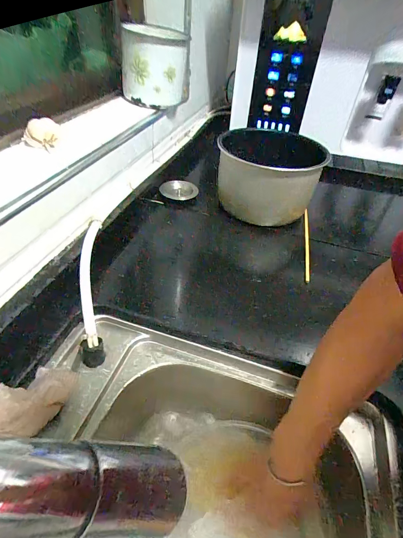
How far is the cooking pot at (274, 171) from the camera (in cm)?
65.3
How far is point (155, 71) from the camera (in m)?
0.596
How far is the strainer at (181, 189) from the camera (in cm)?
70.3
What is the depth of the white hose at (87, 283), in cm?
46.6
